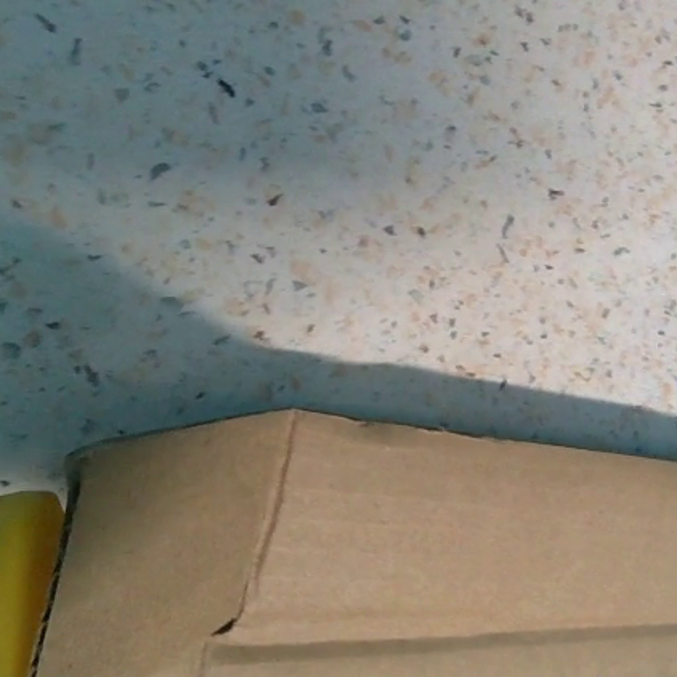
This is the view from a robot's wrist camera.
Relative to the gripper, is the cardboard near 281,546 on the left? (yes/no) Yes.
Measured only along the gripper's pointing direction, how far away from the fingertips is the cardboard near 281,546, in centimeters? 2.1
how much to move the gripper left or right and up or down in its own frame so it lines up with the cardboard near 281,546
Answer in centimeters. left by 1.9, then down by 2.8
